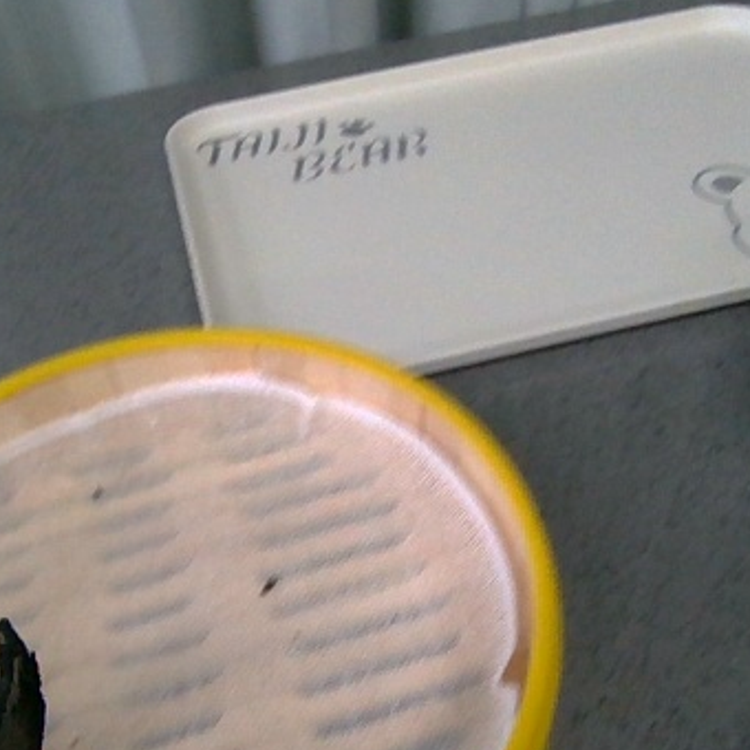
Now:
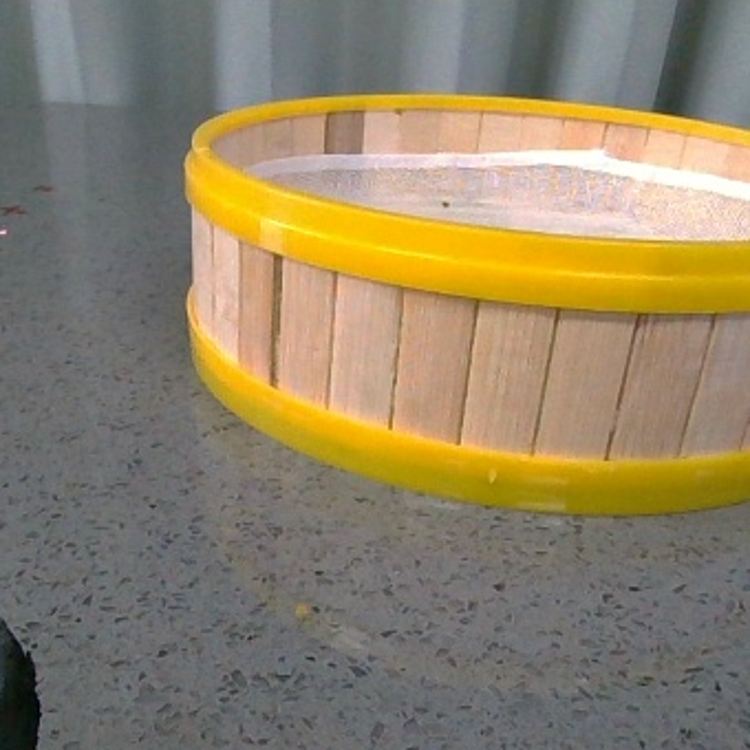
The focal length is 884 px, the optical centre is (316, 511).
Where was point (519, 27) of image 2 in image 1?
out of view
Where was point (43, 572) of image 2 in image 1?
out of view
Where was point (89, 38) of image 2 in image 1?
out of view
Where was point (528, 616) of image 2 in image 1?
out of view
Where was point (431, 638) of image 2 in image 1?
out of view
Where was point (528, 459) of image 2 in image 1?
out of view
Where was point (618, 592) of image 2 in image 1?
out of view
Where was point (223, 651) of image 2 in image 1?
out of view
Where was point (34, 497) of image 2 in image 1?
out of view
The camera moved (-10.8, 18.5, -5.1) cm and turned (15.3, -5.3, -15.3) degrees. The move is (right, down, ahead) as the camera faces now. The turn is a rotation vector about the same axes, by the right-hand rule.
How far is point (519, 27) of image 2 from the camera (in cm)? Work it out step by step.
In image 1: out of view, so can't triangulate
Estimated depth ≈ 70.3 cm
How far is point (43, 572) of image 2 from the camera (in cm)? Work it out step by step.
In image 1: out of view, so can't triangulate
Estimated depth ≈ 19.1 cm
